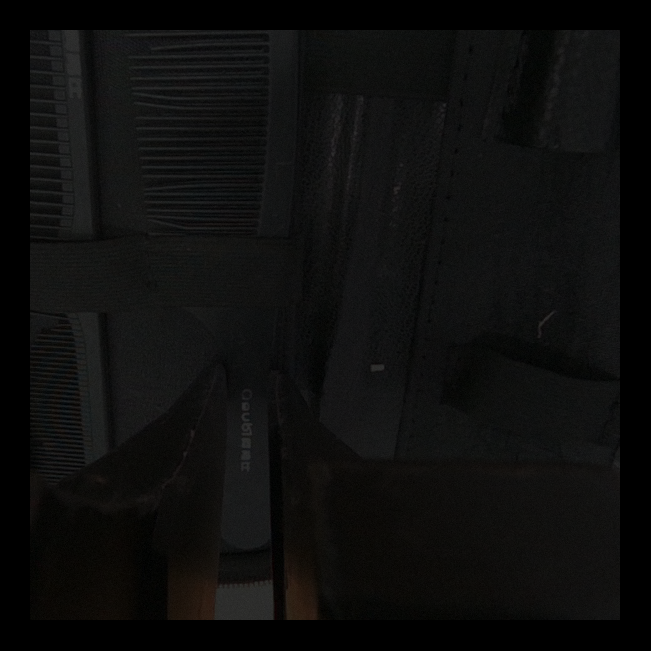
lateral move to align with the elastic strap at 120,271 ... 3.0 centimetres to the left.
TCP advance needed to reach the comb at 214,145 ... 2.5 centimetres.
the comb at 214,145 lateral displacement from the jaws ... 0.7 centimetres to the left.
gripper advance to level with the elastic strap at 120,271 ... 1.0 centimetres.
